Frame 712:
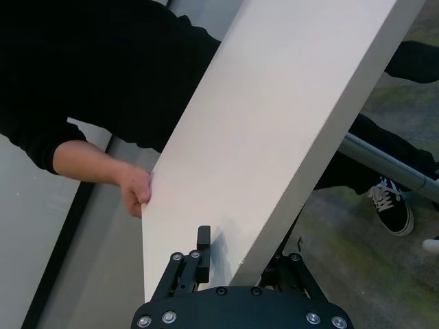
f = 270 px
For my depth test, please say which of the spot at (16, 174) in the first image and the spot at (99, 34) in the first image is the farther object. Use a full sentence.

In terms of distance to the camera, between the spot at (16, 174) in the first image and the spot at (99, 34) in the first image the larger belongs to the spot at (16, 174) in the first image.

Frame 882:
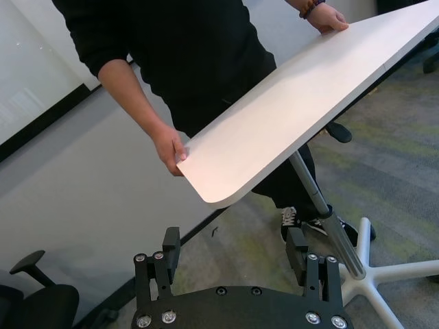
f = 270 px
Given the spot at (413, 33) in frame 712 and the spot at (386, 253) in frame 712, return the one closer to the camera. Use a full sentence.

Weighing the spot at (413, 33) in frame 712 against the spot at (386, 253) in frame 712 for camera distance, the nearer is the spot at (386, 253) in frame 712.

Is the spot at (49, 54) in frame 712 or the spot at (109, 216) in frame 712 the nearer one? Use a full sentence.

Checking the spot at (49, 54) in frame 712 against the spot at (109, 216) in frame 712, the one with less depth is the spot at (49, 54) in frame 712.

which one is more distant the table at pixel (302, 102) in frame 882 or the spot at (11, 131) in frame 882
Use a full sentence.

Comparing how far the table at pixel (302, 102) in frame 882 and the spot at (11, 131) in frame 882 are from the camera, the farther is the spot at (11, 131) in frame 882.

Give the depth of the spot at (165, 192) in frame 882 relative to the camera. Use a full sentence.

Seen from the camera, the spot at (165, 192) in frame 882 lies at a depth of 61.3 inches.

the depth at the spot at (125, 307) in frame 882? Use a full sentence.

The camera is separated from the spot at (125, 307) in frame 882 by 61.3 inches.

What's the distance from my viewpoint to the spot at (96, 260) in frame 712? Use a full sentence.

Seen from the camera, the spot at (96, 260) in frame 712 lies at a depth of 47.8 inches.

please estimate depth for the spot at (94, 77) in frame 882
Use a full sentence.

From the lens, the spot at (94, 77) in frame 882 is about 47.7 inches away.

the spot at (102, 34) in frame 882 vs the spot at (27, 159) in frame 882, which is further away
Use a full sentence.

Between the spot at (102, 34) in frame 882 and the spot at (27, 159) in frame 882, the more distant from the lens is the spot at (27, 159) in frame 882.

